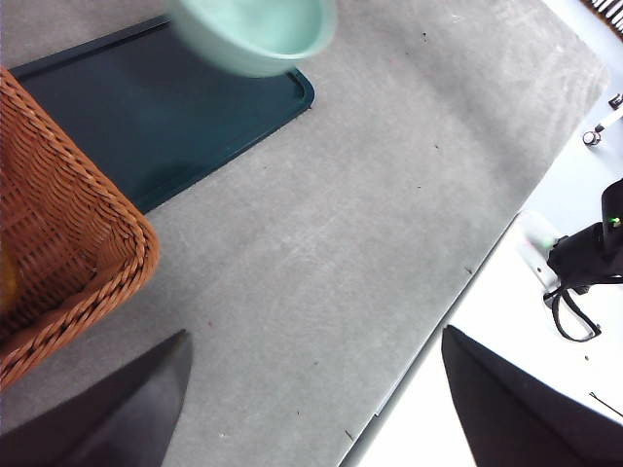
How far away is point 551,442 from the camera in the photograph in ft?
0.24

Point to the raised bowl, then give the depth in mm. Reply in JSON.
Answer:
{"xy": [258, 33], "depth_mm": 390}

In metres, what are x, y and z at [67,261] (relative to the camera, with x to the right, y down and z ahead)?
(-0.180, 0.020, 0.318)

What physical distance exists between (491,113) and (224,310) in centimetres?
46.6

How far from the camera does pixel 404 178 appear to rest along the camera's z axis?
0.50 m

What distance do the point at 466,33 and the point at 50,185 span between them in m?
0.61

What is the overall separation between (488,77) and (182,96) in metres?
0.45

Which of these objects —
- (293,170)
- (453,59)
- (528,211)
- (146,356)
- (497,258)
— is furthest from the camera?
(453,59)

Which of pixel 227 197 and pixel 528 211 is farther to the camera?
pixel 528 211

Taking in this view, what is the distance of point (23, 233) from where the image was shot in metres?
0.32

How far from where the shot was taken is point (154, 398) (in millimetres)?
99

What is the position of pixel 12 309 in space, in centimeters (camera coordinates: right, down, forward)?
(-20.0, 5.0, 28.9)

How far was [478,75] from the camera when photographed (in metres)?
0.64

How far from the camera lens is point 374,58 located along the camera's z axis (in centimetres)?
56.5

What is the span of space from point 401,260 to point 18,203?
0.33m

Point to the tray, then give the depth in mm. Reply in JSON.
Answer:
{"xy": [147, 118], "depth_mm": 399}

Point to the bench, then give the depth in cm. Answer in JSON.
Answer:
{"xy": [321, 242], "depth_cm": 41.8}

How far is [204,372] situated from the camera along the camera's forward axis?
1.085 feet

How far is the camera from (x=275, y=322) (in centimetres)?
36.7

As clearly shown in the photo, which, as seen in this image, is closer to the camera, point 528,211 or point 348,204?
point 348,204
